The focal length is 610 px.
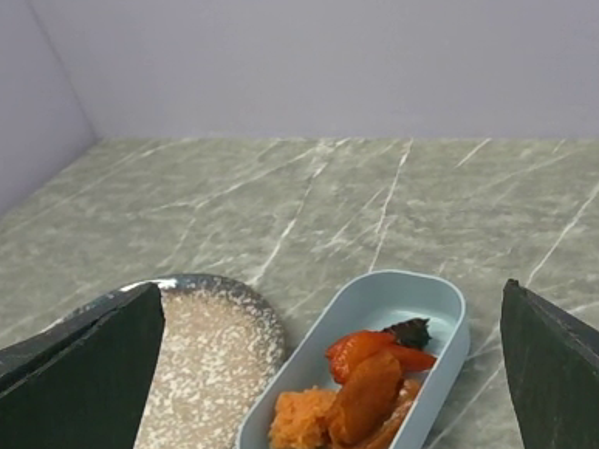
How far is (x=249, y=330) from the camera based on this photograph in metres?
0.508

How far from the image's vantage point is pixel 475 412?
0.393m

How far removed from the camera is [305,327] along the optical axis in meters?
0.508

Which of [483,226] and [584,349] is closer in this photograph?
[584,349]

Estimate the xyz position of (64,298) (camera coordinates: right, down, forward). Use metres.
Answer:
(-0.245, 0.077, 0.656)

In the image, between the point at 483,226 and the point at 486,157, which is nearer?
the point at 483,226

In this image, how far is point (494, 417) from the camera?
15.22 inches

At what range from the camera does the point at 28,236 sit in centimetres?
80.0

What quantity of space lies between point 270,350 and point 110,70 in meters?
0.602

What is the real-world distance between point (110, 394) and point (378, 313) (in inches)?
14.66

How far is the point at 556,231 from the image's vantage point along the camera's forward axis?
50.9 cm

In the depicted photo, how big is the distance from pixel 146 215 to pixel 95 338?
653 millimetres

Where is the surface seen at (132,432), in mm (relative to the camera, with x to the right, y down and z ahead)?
(-36, 45, 133)

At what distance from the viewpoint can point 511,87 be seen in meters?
0.621

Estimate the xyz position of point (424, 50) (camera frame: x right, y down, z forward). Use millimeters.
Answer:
(135, -187, 647)

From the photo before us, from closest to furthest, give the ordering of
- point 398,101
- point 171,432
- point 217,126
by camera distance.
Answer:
point 171,432 → point 398,101 → point 217,126

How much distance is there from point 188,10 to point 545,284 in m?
0.556

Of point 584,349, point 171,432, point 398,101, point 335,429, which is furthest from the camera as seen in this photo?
point 398,101

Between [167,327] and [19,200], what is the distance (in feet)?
1.540

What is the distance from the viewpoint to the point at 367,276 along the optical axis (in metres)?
0.470

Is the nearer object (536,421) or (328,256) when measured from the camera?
(536,421)

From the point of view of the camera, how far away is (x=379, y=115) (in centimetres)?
72.6

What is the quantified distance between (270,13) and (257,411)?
0.489m
